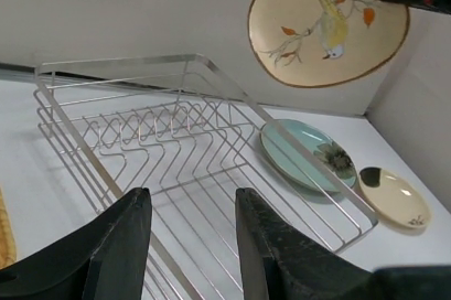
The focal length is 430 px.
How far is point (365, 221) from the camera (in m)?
0.74
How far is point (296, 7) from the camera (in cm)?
55.8
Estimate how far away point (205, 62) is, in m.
0.75
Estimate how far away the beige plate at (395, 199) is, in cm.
76.6
